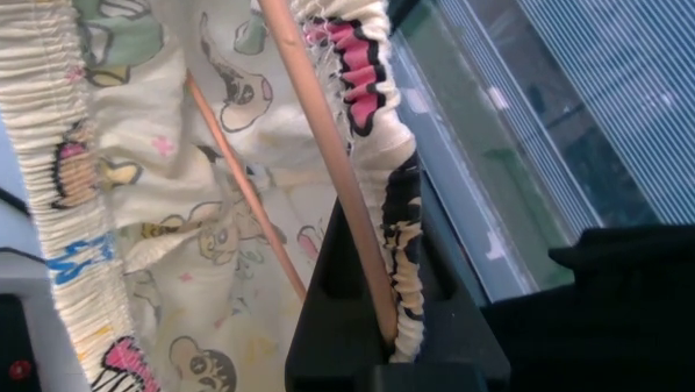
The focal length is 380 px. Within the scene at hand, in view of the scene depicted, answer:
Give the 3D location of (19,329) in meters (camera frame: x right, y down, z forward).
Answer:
(-0.579, 0.236, 0.646)

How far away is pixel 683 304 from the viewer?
0.483m

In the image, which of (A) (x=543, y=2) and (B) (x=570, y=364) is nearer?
(B) (x=570, y=364)

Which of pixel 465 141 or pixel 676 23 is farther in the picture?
pixel 465 141

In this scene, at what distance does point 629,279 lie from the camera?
555 millimetres

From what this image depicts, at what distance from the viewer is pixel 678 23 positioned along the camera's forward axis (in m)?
0.946

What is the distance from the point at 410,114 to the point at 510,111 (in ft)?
1.428

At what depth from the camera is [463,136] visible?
1.442m

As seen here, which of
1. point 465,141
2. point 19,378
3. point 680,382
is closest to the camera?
point 680,382

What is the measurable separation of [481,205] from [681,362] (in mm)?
1007

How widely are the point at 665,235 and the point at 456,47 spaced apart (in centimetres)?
105.4

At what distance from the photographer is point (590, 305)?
0.581 metres

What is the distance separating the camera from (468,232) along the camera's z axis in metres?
1.502

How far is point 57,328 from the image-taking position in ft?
2.210

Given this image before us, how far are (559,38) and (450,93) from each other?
408mm

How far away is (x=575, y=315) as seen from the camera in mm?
590

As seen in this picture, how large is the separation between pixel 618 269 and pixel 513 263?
84.6cm

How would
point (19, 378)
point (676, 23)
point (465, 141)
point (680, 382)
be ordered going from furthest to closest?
point (465, 141)
point (676, 23)
point (19, 378)
point (680, 382)

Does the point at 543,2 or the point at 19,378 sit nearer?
the point at 19,378

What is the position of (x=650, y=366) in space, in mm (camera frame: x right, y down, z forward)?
(378, 213, 471)

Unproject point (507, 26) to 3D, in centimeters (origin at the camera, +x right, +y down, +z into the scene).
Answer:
(53.0, -56.3, 124.1)

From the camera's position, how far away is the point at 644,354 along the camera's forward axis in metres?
0.484

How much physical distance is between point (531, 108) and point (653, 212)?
0.453m
